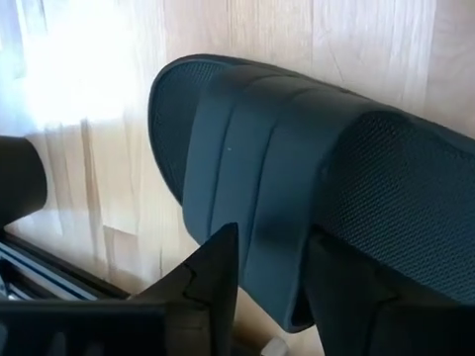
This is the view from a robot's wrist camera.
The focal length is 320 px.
Input: To center the black slide at (290,158) on the gripper's axis, what sideways and vertical motion is required?
Output: 0.7 cm to the right, 2.9 cm up
Input: How far away does the black slide at (290,158) sit from the point where this was shot?
Output: 9.4 cm
